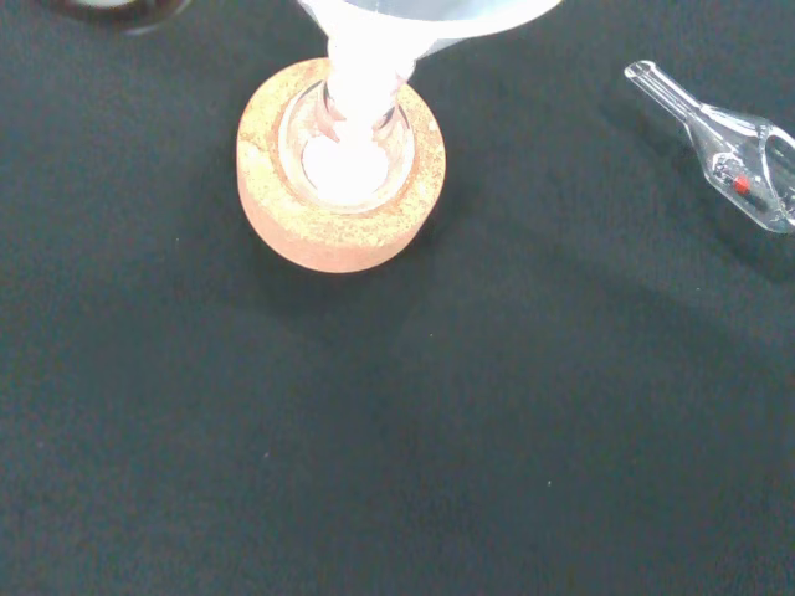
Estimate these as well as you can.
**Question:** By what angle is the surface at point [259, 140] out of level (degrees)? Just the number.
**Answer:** 10

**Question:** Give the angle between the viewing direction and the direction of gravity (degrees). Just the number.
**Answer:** 19

